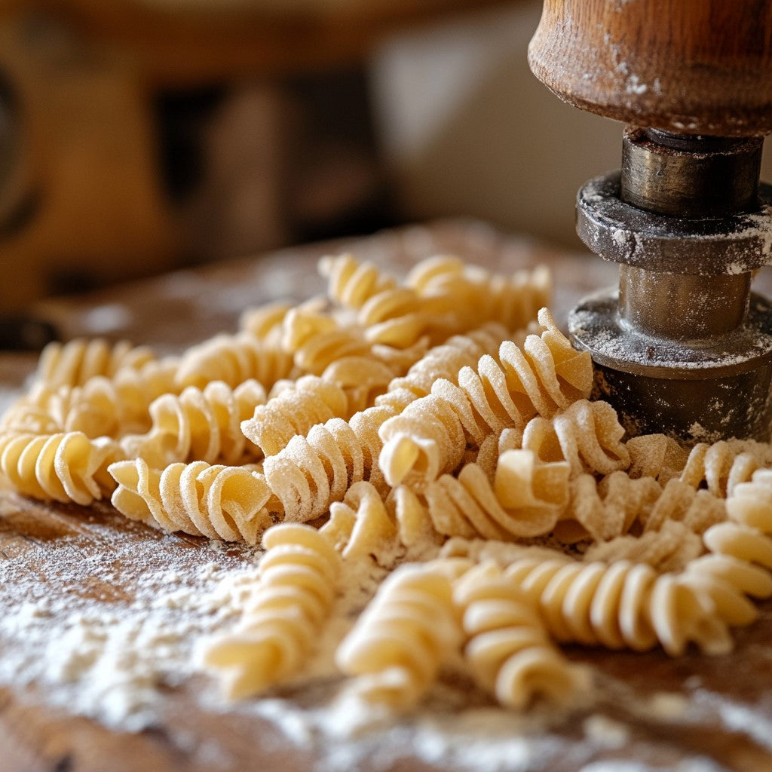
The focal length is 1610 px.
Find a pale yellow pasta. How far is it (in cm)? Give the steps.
Pixel: (620, 606)
Opposite edges: (505, 574), (727, 629)
Apparent size = sqrt((727 - 505)^2 + (629 - 574)^2) = 229 px
Physical size: about 4.2 cm
Depth = focal length * physical size / apparent size = 1610 * 4.2 / 229 = 29.5 cm
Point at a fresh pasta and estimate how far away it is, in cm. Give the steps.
Pixel: (279, 611)
Opposite edges: (234, 698), (319, 531)
Apparent size = sqrt((319 - 234)^2 + (698 - 531)^2) = 187 px
Physical size: about 3.4 cm
Depth = focal length * physical size / apparent size = 1610 * 3.4 / 187 = 29.3 cm
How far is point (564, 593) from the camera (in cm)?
29.2
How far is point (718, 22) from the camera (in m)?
0.290
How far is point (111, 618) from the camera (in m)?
0.314
